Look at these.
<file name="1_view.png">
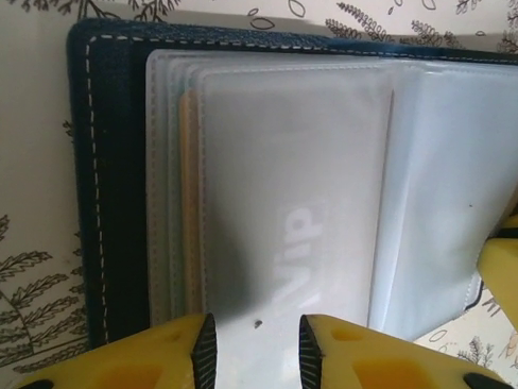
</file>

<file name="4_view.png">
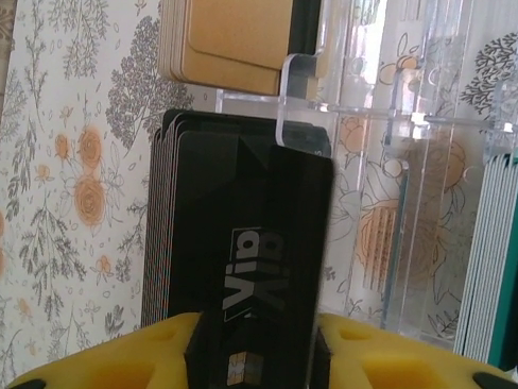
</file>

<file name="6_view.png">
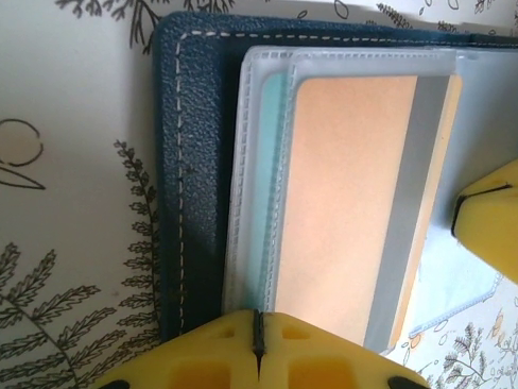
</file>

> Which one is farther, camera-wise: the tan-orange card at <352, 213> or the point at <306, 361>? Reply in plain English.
The tan-orange card at <352, 213> is the more distant one.
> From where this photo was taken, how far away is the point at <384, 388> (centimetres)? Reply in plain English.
6.2 cm from the camera.
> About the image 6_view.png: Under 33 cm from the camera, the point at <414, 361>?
yes
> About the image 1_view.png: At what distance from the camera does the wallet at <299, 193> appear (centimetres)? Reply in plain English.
About 9.9 cm.
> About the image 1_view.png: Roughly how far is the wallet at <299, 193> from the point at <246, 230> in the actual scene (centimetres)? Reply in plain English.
Around 1.6 cm, point to point.
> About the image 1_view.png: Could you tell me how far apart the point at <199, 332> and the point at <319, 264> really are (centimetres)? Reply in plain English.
Close to 4.1 cm.
